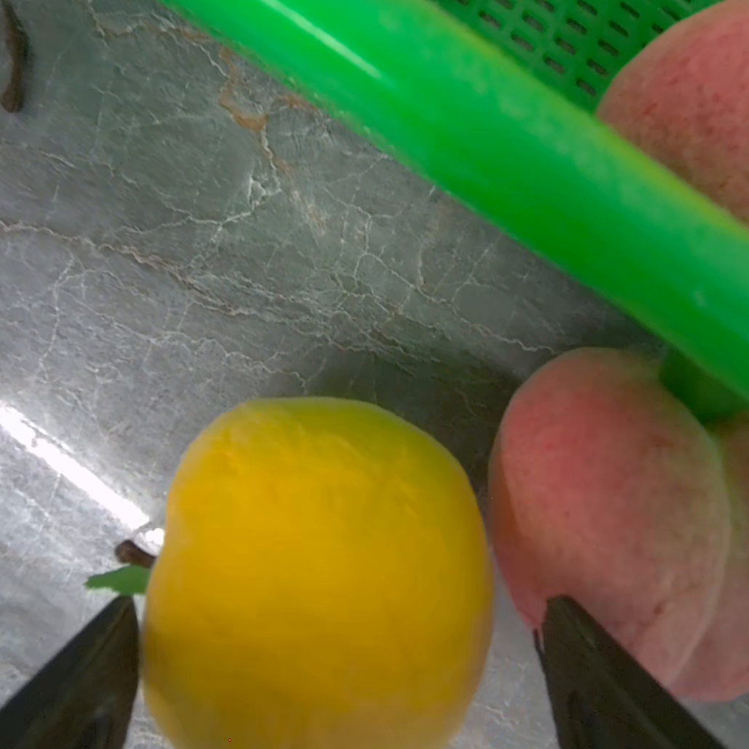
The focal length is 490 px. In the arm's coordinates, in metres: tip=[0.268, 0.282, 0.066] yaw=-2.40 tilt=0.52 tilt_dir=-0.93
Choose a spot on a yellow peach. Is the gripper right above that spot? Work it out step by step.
Yellow peach: pixel (316, 586)
Going straight down, the gripper lands at: (336, 629)
Offset right in the picture ≈ -0.004 m
Offset up in the picture ≈ 0.010 m
Picture right, in the arm's axes = (cos(yaw), sin(yaw)) = (cos(-2.40), sin(-2.40)) = (-0.737, -0.675)
Picture up, in the arm's axes = (-sin(yaw), cos(yaw)) = (0.675, -0.737)
Move = offset right · picture right + offset up · picture up = -0.004 · (-0.737, -0.675) + 0.010 · (0.675, -0.737) = (0.010, -0.005) m
Goal = tip + move = (0.268, 0.282) + (0.010, -0.005) = (0.278, 0.277) m
Distance to move = √(0.010² + (-0.005)²) = 0.011 m
Lined up (within 0.02 m)? 0.011 < 0.02, so yes
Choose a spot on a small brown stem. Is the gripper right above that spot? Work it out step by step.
Small brown stem: pixel (18, 59)
Going straight down, the gripper lands at: (336, 629)
Offset right in the picture ≈ -0.093 m
Offset up in the picture ≈ 0.133 m
Picture right, in the arm's axes = (cos(yaw), sin(yaw)) = (cos(-2.40), sin(-2.40)) = (-0.737, -0.675)
Picture up, in the arm's axes = (-sin(yaw), cos(yaw)) = (0.675, -0.737)
Move = offset right · picture right + offset up · picture up = -0.093 · (-0.737, -0.675) + 0.133 · (0.675, -0.737) = (0.158, -0.035) m
Goal = tip + move = (0.268, 0.282) + (0.158, -0.035) = (0.426, 0.247) m
Distance to move = √(0.158² + (-0.035)²) = 0.162 m
Lined up (within 0.02 m)? 0.162 ≥ 0.02, so no
